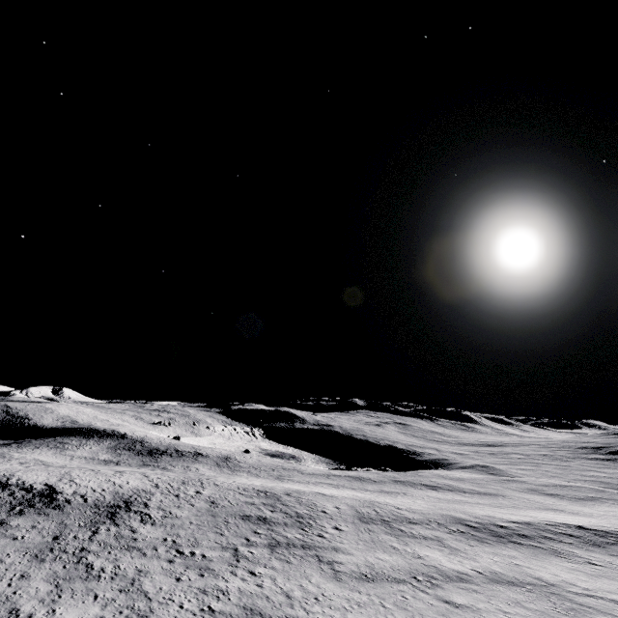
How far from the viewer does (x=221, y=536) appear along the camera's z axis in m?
28.2

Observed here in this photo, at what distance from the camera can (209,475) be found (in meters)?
67.6

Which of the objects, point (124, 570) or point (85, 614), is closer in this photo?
point (85, 614)

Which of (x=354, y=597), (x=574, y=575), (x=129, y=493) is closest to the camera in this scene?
(x=354, y=597)

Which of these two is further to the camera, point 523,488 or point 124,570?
point 523,488

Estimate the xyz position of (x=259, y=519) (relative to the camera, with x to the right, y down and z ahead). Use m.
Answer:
(-5.35, 22.68, 33.22)

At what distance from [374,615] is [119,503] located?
30.7m

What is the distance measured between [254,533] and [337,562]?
9.27 m

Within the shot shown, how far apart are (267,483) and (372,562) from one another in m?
37.8

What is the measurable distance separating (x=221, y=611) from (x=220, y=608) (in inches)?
14.7

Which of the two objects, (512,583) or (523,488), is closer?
(512,583)

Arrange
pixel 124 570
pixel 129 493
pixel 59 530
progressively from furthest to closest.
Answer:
1. pixel 129 493
2. pixel 59 530
3. pixel 124 570

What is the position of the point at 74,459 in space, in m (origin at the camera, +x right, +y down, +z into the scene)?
(-56.74, 36.38, 74.88)

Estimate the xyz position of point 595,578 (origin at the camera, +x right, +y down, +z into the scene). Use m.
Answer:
(21.90, 20.65, 23.64)

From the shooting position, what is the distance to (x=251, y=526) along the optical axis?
103 feet

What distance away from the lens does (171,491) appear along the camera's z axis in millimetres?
40250

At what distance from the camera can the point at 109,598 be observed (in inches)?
708

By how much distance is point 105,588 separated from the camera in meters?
19.0

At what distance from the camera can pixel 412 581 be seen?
850 inches

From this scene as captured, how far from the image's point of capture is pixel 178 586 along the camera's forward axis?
19.5 metres

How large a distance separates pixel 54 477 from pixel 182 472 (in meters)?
31.1

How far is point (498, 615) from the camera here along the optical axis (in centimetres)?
1722

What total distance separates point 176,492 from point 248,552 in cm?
1926
